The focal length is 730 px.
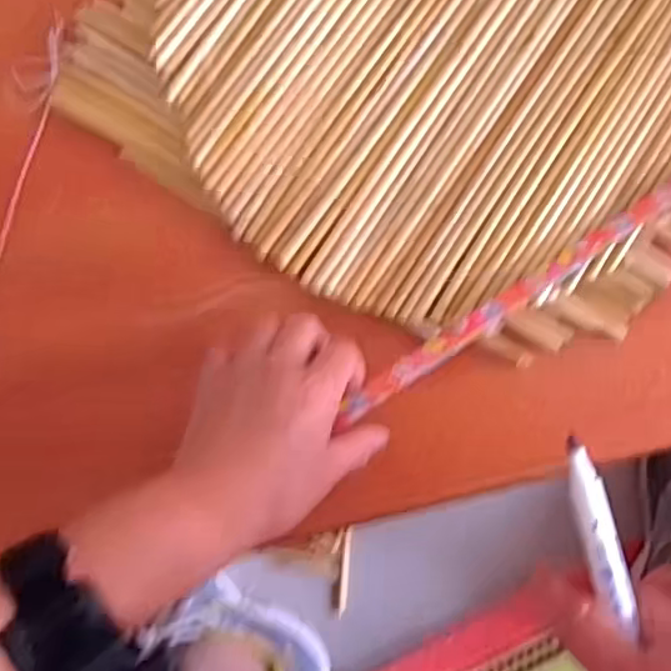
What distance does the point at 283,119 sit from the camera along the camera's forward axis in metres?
0.473

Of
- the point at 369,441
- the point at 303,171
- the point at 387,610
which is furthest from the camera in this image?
the point at 387,610

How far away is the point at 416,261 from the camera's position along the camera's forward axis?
18.13 inches

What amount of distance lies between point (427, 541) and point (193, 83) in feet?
1.536

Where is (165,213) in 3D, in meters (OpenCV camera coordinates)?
(-0.106, -0.081, 0.488)

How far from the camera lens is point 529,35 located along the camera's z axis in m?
0.456

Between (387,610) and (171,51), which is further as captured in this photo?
(387,610)

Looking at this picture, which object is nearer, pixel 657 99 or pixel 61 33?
pixel 657 99

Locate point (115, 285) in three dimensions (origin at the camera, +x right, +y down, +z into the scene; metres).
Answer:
(-0.138, -0.034, 0.496)

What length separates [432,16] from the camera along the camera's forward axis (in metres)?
0.463

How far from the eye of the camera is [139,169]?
1.614ft

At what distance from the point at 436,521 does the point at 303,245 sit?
1.174ft

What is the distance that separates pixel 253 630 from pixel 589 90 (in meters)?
0.512

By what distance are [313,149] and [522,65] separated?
14.9 cm

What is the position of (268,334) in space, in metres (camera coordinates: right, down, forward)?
(-0.035, -0.002, 0.424)

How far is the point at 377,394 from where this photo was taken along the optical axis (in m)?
0.452

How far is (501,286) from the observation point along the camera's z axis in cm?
45.2

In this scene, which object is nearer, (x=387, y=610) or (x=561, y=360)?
(x=561, y=360)

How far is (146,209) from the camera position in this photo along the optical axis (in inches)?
19.30

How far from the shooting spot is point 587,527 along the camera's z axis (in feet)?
0.924

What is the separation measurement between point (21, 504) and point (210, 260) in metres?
0.198

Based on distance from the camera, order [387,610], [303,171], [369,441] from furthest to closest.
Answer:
[387,610] > [303,171] > [369,441]

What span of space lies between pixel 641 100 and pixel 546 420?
8.74 inches
